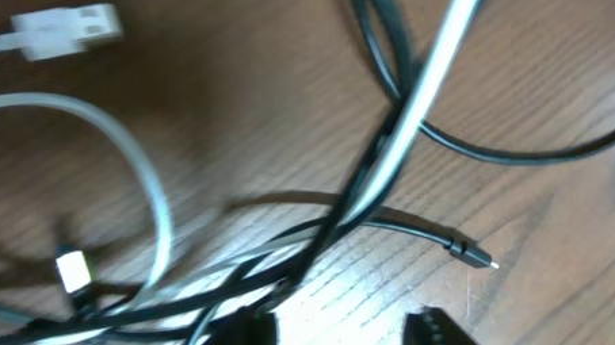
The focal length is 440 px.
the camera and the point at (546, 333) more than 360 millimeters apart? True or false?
False.
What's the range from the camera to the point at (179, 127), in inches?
Roughly 6.3 inches.
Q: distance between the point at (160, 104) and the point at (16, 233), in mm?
Roughly 62 millimeters.
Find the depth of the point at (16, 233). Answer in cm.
Roughly 14.9 centimeters.
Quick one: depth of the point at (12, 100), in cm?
Roughly 14.5 centimeters.
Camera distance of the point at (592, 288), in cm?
Roughly 23.4 centimeters.
